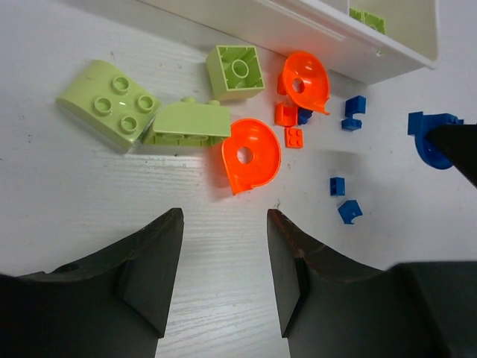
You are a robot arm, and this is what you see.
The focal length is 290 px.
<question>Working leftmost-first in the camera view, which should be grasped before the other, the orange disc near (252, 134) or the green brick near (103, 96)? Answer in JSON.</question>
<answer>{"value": "the green brick"}</answer>
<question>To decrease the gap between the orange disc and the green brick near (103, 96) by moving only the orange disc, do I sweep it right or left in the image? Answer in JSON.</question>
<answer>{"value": "left"}</answer>
